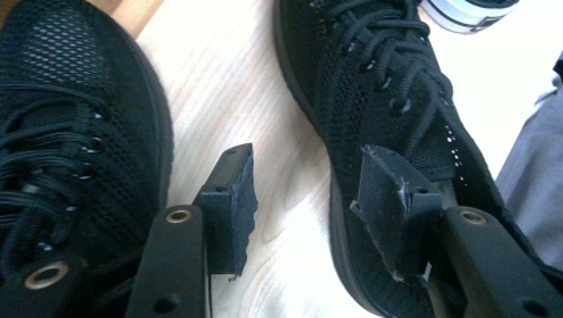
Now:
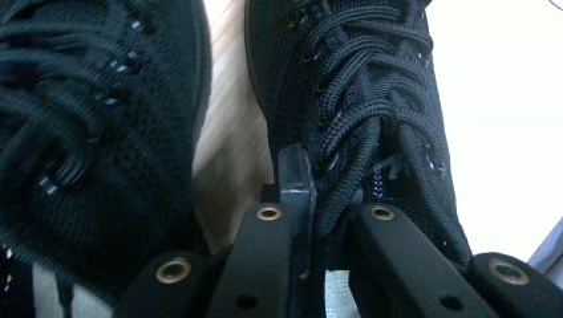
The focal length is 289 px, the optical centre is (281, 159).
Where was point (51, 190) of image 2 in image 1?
[47, 248]
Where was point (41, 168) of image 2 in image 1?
[39, 236]
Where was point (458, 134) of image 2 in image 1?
hidden
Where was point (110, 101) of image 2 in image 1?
[84, 177]
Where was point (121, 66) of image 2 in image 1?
[90, 150]
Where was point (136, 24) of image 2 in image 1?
[98, 116]
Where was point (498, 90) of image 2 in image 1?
hidden
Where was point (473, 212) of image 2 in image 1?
hidden
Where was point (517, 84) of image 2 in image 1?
hidden
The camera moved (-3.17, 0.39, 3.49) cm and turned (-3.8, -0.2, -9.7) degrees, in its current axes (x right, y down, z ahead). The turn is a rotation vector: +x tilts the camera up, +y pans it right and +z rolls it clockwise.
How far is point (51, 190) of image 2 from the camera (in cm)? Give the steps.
Same point in image 1: (47, 248)
Lens distortion: small
Without the rotation = (47, 248) rotated by (3.8, 0.2, 9.7) degrees = (42, 188)
Shift in x = 42 − 51 = -9 px, too small to triangulate
Estimated depth ≈ 7.1 cm
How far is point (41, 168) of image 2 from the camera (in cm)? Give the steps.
Same point in image 1: (39, 236)
Lens distortion: small
Without the rotation = (39, 236) rotated by (3.8, 0.2, 9.7) degrees = (35, 175)
Shift in y = 175 − 168 = 7 px, too small to triangulate
Estimated depth ≈ 7.1 cm
